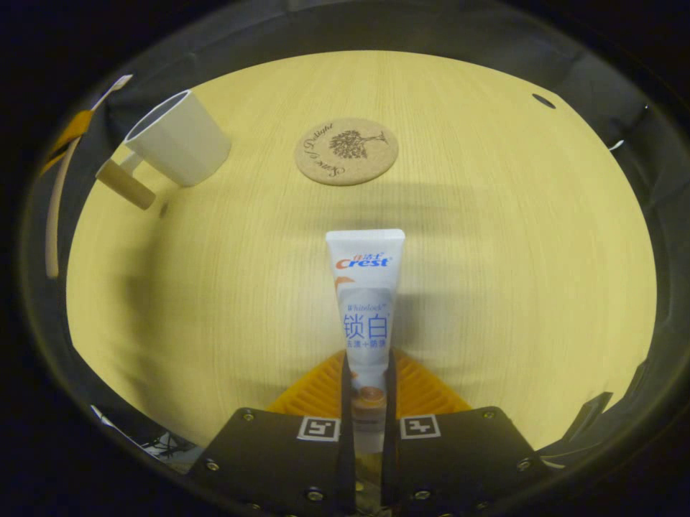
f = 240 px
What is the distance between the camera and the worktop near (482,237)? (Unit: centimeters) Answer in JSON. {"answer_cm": 14.5}
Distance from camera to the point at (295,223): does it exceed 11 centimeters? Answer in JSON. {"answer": true}
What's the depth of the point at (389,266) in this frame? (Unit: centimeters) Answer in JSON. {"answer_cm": 10.7}
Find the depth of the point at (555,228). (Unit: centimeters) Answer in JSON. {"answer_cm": 13.9}
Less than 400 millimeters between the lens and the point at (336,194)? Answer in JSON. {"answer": true}
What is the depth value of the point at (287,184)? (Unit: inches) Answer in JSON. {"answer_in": 6.6}
